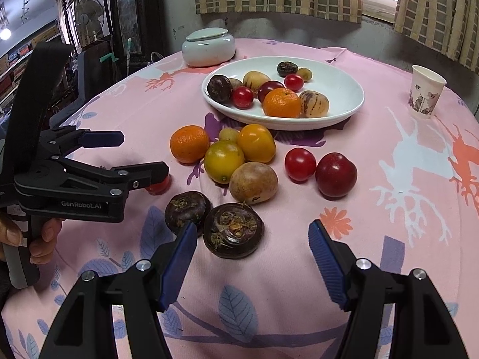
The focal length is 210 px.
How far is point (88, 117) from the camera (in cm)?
32.0
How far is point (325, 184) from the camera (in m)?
0.177
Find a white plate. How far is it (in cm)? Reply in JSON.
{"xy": [345, 95], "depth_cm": 30.2}
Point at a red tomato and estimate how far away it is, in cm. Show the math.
Position in the image: (300, 163)
Endpoints: (300, 147), (300, 181)
Size in the image = 181 − 147 = 34 px
Actual size ≈ 3.3 cm
Distance from the camera = focal length × actual size ÷ size in the image = 210 × 3.3 ÷ 34 = 20.4 cm
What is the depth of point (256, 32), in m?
0.978
